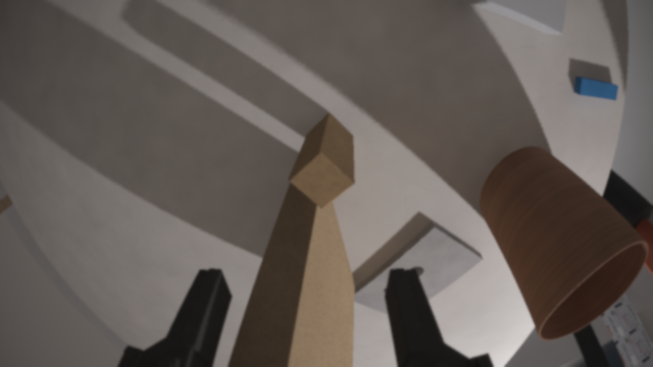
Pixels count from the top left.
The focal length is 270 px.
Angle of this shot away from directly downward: 31 deg
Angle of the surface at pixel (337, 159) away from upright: 1 deg
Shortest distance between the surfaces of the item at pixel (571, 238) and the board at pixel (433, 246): 3.0 centimetres
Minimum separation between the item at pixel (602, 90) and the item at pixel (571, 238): 6.0 centimetres
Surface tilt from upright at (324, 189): 90 deg
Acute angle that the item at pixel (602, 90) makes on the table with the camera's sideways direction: 7 deg
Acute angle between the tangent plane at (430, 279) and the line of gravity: 90 deg
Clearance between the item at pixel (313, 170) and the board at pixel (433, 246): 10.9 centimetres
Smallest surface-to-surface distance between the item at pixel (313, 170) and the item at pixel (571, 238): 12.2 centimetres
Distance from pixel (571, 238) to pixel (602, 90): 15.9 centimetres
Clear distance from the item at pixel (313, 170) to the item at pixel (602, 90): 20.3 centimetres
